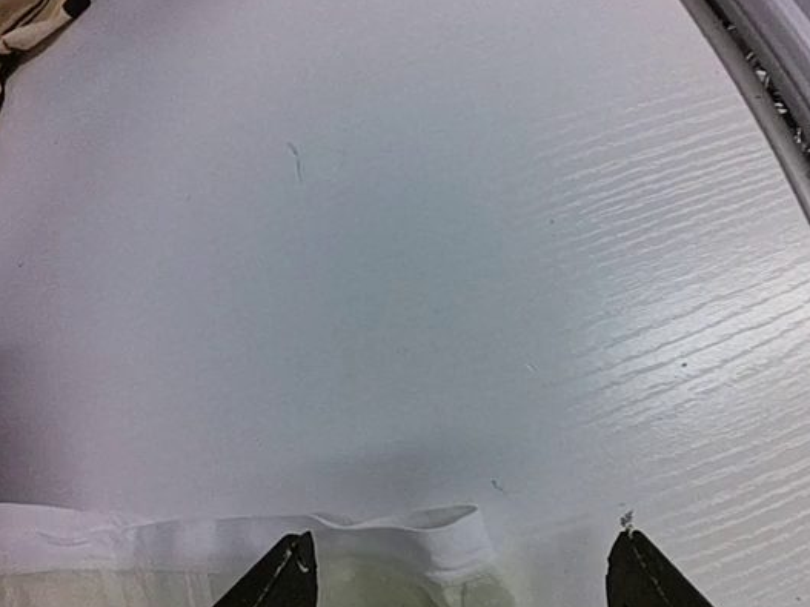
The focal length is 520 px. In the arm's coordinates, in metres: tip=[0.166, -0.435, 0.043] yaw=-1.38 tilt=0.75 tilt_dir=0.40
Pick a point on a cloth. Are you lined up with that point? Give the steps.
Cloth: at (89, 589)
Spot straight below the gripper: (487, 538)
Gap right in the picture ≈ -0.155 m
Gap up in the picture ≈ -0.043 m
Picture right, in the arm's axes = (cos(yaw), sin(yaw)) = (cos(-1.38), sin(-1.38)) = (0.190, -0.982)
Picture up, in the arm's axes = (-sin(yaw), cos(yaw)) = (0.982, 0.190)
Move = gap right × picture right + gap up × picture up = -0.155 × (0.190, -0.982) + (-0.043) × (0.982, 0.190) = (-0.072, 0.144) m
Target = tip + move = (0.166, -0.435) + (-0.072, 0.144) = (0.094, -0.291) m
Length of the move = √((-0.072)² + 0.144²) = 0.161 m
Lined up (within 0.02 m)? 0.161 ≥ 0.02, so no
